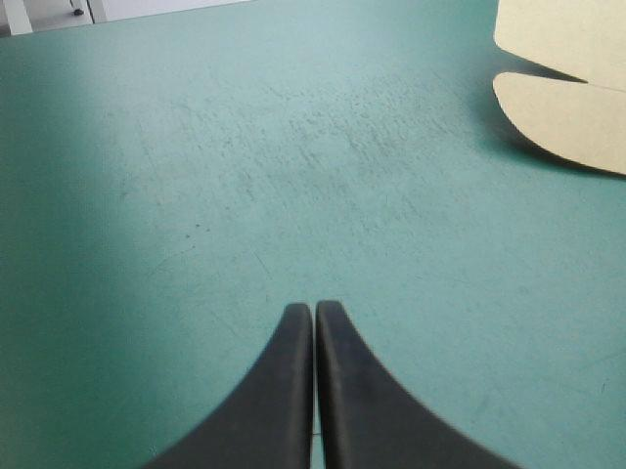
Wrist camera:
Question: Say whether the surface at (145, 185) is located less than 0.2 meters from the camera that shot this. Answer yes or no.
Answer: No

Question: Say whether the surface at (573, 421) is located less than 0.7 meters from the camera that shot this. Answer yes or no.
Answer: Yes

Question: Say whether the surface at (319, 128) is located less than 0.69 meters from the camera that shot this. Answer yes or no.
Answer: Yes

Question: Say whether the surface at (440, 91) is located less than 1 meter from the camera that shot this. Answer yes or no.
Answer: Yes

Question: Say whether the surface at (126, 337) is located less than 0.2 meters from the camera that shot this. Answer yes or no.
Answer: No

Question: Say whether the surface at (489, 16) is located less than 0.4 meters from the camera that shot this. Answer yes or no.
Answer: No

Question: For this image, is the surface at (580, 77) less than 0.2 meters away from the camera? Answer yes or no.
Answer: No

